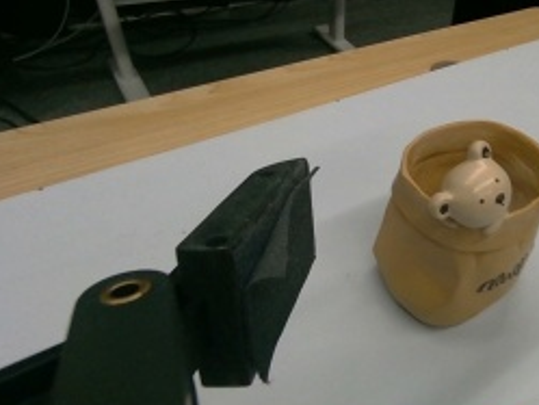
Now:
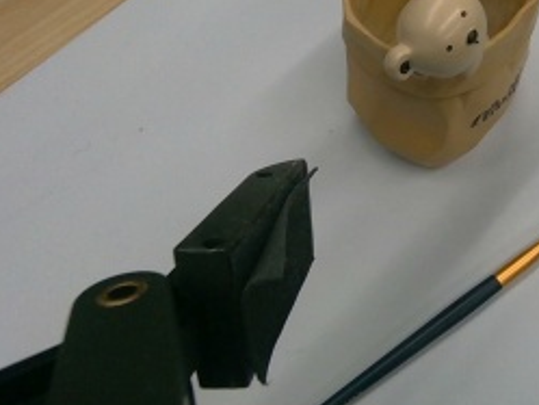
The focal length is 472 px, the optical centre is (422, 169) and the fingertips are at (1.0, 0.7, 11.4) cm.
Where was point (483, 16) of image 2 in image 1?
[510, 186]
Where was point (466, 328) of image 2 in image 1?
out of view
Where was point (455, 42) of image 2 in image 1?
[487, 198]
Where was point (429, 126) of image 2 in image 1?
[442, 279]
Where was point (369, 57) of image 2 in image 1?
[411, 203]
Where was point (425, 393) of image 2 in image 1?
out of view
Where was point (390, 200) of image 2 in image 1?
[387, 347]
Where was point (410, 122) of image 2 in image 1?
[427, 272]
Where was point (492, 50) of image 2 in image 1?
[510, 221]
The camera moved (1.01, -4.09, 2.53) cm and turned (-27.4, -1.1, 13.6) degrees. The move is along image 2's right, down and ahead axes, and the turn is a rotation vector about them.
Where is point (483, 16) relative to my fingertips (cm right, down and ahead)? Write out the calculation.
Match in image 1: (510, 186)
Lens distortion: small
Without the rotation = (510, 186) rotated by (27.4, 1.1, -13.6) degrees = (503, -79)
Disparity in y = -79 - 16 = -95 px
Pixels from centre = -79 - 169 = -248 px
Depth = (focal length × move down - pixels from centre × move ahead) / disparity = (472 × (-4.09) - (-248) × 2.53) / (-95) = (-1930.48 - (-627.44)) / (-95) = -1303.04 / (-95) = 13.7 cm
Right of the camera = (x - centre x) × depth / focal length = (483 - 422) × 13.7 / 472 = 1.8 cm
Down from the camera = (y - centre y) × depth / focal length = (16 - 169) × 13.7 / 472 = -4.4 cm
From the fingertips = (right, down, depth) - fingertips = (1.8, -4.4, 13.7) - (1.0, 0.7, 11.4) = (0.8, -5.1, 2.3) cm
Between the fingers? no
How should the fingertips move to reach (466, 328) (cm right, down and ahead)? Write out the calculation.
Match in image 1: out of view, so can't triangulate
Depth ≈ 19.9 cm
Right of the camera = (x - centre x) × depth / focal length = (466 - 422) × 19.9 / 472 = 1.9 cm
Down from the camera = (y - centre y) × depth / focal length = (328 - 169) × 19.9 / 472 = 6.7 cm
From the fingertips = (right, down, depth) - fingertips = (1.9, 6.7, 19.9) - (1.0, 0.7, 11.4) = (0.9, 6.0, 8.5) cm
Between the fingers? no
